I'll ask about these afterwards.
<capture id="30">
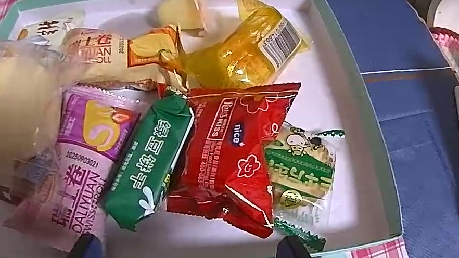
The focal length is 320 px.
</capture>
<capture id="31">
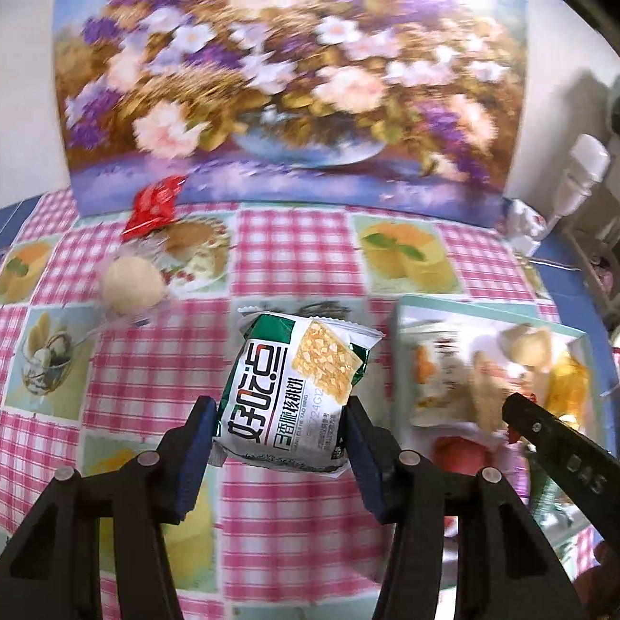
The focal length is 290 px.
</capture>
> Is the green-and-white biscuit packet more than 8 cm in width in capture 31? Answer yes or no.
no
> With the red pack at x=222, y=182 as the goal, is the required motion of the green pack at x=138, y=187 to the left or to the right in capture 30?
right
